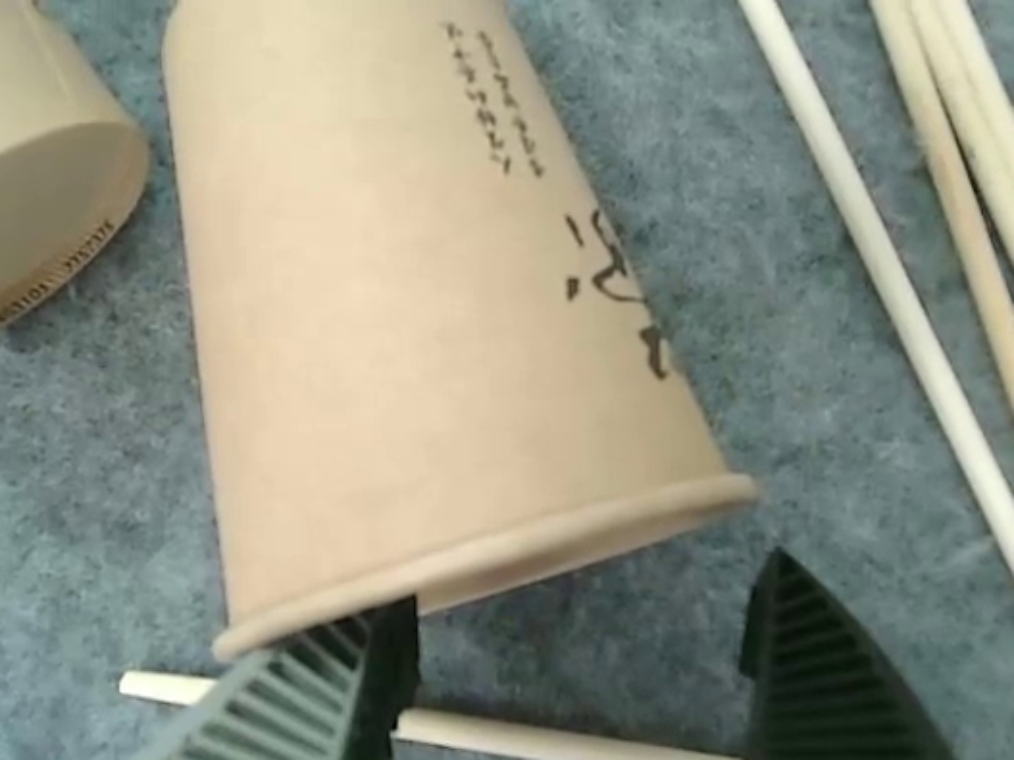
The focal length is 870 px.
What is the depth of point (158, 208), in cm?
16.8
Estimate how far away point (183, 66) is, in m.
0.126
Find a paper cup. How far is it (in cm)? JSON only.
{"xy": [455, 414], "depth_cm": 9.5}
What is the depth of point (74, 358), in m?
0.165
